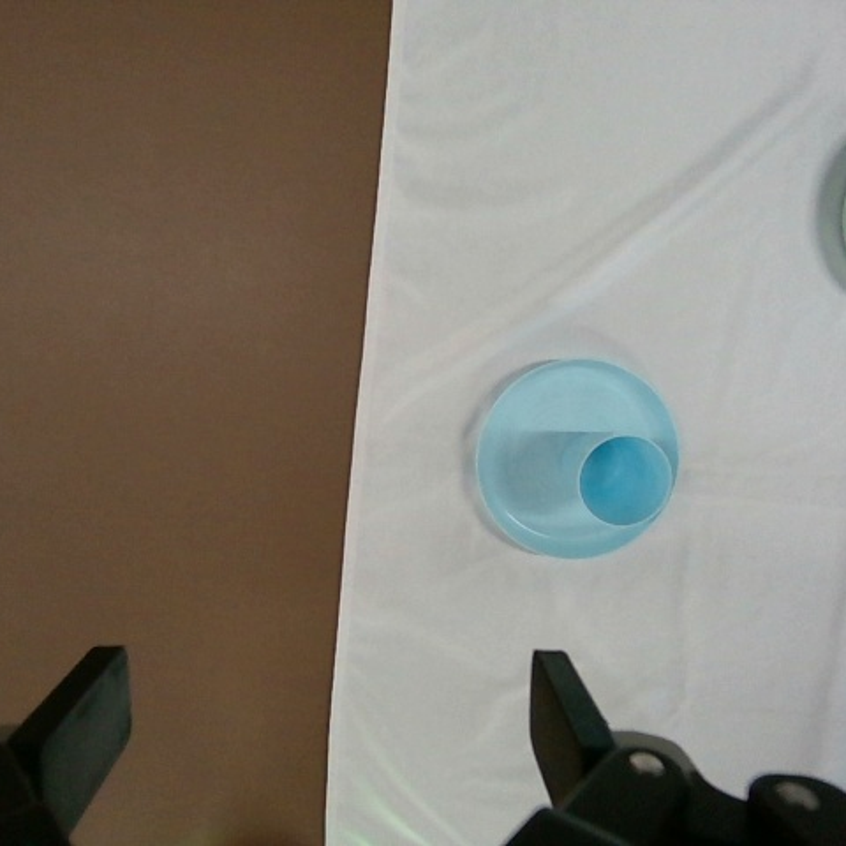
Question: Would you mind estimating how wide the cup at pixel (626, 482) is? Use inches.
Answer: 2.8 in.

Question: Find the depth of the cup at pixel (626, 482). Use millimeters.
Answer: 584 mm.

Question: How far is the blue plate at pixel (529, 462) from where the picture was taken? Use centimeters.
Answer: 63.4 cm.

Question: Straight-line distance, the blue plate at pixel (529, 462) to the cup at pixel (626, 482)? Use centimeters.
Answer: 8.9 cm.

